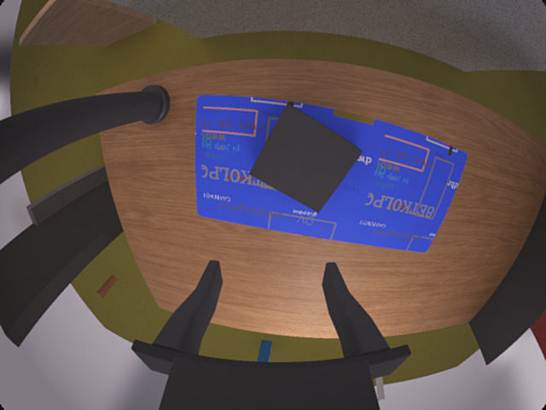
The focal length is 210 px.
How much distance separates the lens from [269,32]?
0.815 metres

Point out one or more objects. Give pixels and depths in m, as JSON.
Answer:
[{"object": "box", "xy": [304, 159], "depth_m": 0.354}]

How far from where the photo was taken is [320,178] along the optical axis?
0.365 m

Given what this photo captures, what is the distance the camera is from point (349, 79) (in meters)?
0.321

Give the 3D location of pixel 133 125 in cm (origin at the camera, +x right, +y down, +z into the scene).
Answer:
(-34.5, -19.5, 41.4)

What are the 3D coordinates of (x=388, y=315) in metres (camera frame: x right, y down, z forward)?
(0.411, 0.393, 0.597)

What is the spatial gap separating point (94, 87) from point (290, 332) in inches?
79.52

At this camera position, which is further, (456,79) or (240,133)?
(456,79)

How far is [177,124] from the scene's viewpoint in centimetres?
40.3

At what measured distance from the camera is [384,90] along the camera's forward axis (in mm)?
317

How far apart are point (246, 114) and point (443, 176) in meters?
0.452

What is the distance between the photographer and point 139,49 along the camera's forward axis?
2.910ft

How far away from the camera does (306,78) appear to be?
33.3 centimetres

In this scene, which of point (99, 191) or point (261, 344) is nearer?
point (99, 191)

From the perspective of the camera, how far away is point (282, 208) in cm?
46.0

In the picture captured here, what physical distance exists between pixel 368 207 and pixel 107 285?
2829mm

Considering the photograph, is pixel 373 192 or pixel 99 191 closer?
pixel 373 192

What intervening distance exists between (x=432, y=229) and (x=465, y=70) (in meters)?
1.123
